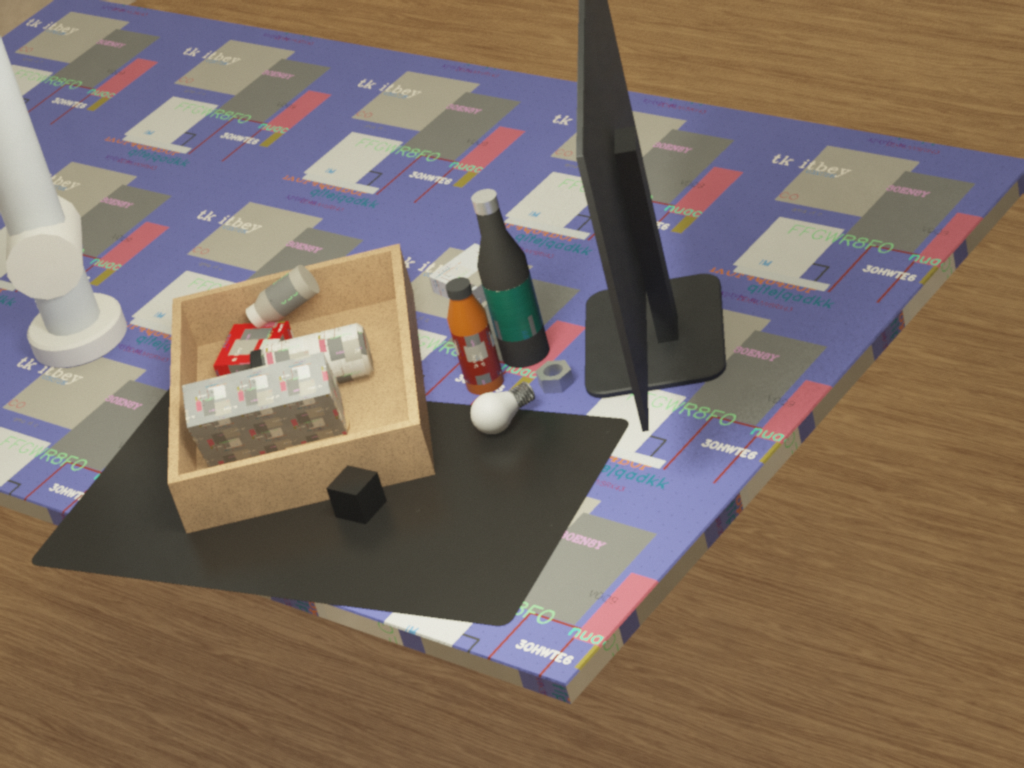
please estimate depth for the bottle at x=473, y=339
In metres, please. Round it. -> 3.1 metres
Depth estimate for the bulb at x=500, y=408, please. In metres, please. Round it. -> 3.0 metres
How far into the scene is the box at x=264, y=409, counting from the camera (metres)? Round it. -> 3.1 metres
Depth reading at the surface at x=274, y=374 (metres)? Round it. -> 3.1 metres
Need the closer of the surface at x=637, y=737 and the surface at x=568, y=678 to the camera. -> the surface at x=568, y=678
